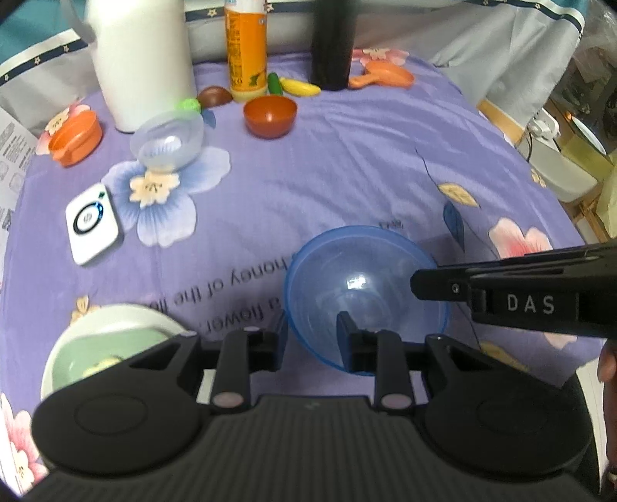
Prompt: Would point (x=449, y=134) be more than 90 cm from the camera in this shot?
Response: No

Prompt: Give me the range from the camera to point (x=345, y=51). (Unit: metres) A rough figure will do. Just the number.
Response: 0.36

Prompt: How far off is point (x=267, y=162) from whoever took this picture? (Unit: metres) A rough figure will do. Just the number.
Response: 0.31

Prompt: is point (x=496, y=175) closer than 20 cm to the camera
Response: No

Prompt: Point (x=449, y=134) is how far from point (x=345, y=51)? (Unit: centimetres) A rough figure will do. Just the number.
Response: 20

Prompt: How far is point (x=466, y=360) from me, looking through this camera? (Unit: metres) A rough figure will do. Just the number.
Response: 0.08

